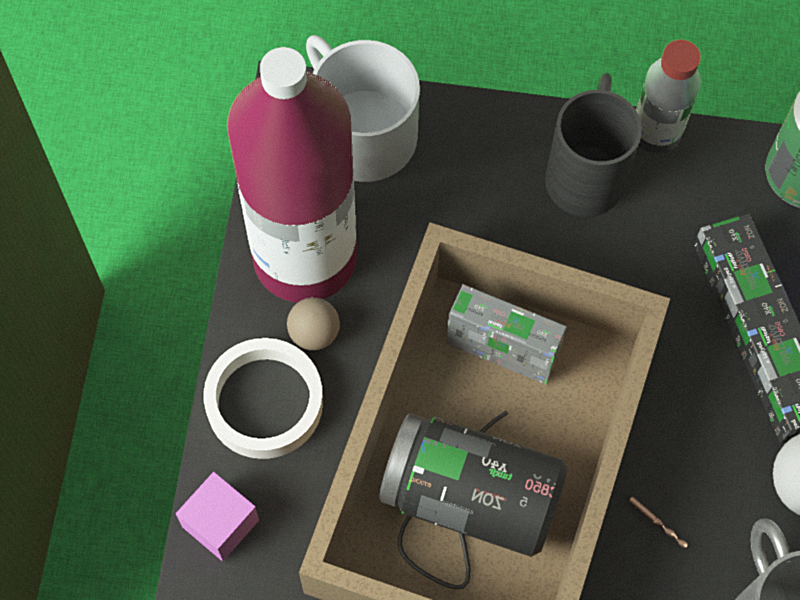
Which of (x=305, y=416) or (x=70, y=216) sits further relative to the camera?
(x=70, y=216)

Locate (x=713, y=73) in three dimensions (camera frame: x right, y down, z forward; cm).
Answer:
(42.9, -31.0, 214.4)

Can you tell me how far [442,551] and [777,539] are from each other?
25.8 centimetres

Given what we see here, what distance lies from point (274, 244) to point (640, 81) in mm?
1053

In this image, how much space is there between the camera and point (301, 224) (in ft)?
3.83

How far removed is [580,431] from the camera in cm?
127.0

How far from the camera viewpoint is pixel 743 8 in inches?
85.94

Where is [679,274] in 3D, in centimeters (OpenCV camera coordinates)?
(23.6, -2.2, 132.5)

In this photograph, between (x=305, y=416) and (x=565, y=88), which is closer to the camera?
(x=305, y=416)

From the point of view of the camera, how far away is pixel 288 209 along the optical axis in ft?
3.75

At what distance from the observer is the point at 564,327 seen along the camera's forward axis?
48.41 inches

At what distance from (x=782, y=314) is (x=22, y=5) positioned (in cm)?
129.8

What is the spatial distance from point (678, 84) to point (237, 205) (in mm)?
384

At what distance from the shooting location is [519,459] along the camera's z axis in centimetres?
118.1

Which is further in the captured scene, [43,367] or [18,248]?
[43,367]

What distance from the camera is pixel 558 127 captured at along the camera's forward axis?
1.27m

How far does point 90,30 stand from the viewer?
2.16 metres

